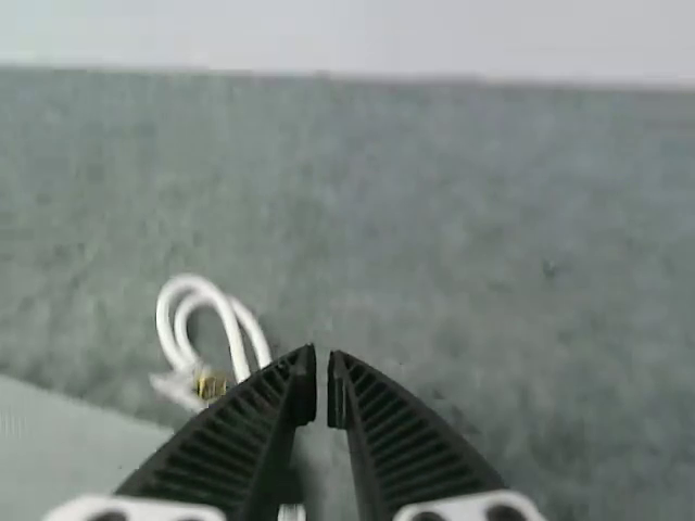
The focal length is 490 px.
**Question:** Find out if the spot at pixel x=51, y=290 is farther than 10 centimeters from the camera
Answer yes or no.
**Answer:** Yes.

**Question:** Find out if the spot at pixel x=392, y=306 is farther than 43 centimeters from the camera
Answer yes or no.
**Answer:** No.

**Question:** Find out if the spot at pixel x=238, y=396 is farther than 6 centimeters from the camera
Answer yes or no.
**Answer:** Yes.

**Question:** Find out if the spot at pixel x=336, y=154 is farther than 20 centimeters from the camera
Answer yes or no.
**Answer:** Yes.

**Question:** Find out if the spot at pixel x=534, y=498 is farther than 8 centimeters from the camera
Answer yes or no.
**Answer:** Yes.

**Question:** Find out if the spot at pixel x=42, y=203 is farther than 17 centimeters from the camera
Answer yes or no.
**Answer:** Yes.

